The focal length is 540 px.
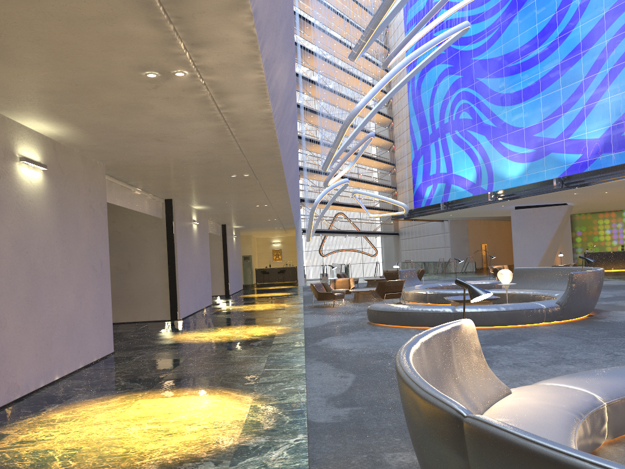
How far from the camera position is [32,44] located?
15.0 ft

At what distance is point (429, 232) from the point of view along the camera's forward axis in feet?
166

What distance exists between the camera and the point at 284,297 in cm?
2242

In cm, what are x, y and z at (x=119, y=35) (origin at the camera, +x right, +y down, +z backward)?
(-160, -181, -450)

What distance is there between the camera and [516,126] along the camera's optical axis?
98.8ft

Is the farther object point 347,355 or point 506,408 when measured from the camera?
point 347,355

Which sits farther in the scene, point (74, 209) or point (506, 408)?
point (74, 209)

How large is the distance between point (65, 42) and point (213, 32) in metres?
1.27

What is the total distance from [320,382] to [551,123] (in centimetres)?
2561

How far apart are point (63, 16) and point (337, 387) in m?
4.57

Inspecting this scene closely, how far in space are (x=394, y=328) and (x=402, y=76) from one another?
49.9 metres

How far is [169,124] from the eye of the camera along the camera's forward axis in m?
7.38

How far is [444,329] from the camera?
3776 millimetres

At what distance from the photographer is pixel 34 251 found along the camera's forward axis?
23.4ft

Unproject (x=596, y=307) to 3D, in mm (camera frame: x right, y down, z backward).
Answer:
(6820, 1310, -13013)

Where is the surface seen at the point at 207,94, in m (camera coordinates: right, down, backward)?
(-1.21, -1.81, -6.20)

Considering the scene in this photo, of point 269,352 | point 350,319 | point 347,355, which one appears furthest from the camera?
point 350,319

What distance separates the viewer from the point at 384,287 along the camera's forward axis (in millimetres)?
16124

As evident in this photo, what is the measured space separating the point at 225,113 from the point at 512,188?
2420cm

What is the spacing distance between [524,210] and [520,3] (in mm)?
11660

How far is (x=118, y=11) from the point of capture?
4.09 metres

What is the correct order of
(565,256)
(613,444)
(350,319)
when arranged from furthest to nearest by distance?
(565,256) → (350,319) → (613,444)

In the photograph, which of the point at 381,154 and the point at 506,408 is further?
the point at 381,154
